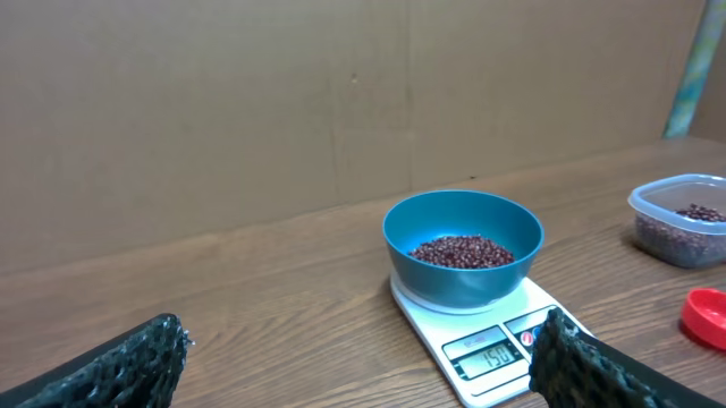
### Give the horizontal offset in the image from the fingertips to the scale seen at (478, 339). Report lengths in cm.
Right 11.3 cm.

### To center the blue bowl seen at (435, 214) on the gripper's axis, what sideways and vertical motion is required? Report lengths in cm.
Right 9.1 cm; down 14.9 cm.

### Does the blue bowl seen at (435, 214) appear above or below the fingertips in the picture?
Above.

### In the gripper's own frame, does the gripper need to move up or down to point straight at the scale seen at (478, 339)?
Down.

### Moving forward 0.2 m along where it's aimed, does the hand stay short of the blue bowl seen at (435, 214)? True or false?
True.

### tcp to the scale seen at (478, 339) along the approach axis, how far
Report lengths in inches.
7.7 in.

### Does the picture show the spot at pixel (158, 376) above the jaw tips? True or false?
False.

